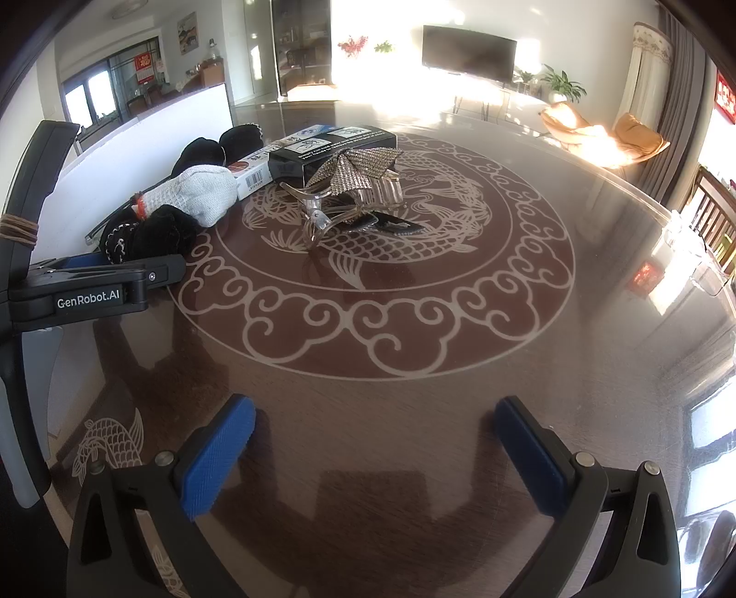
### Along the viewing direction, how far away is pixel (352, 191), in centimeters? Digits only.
13.4

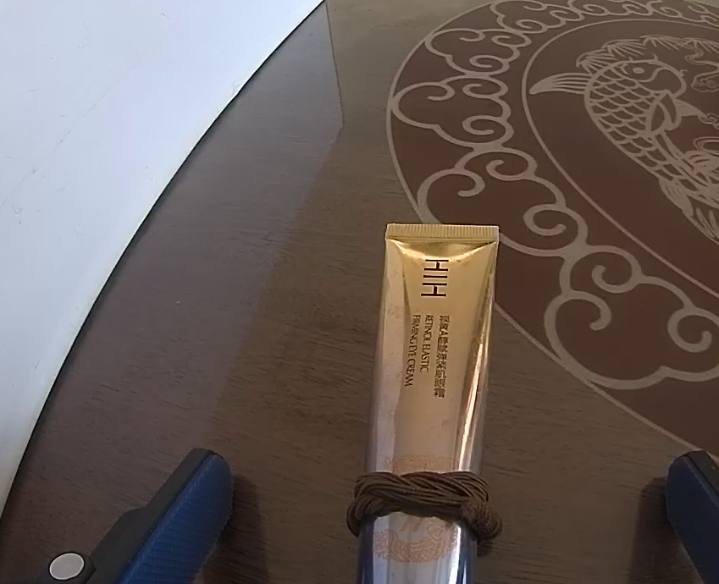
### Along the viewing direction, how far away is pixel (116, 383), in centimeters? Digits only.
14.3

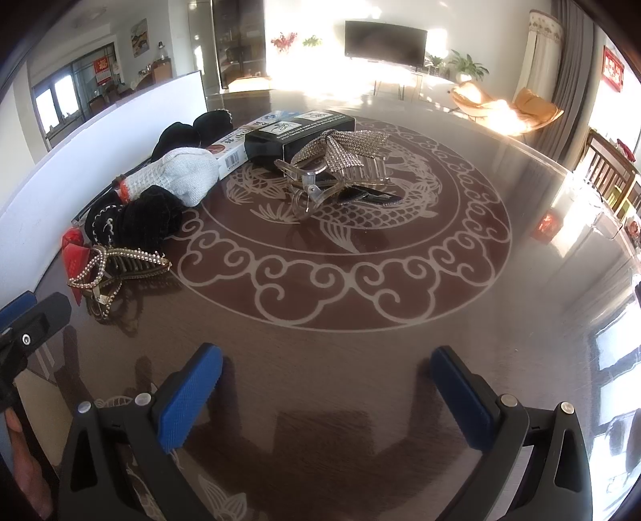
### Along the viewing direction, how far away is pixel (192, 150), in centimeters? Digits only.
15.9

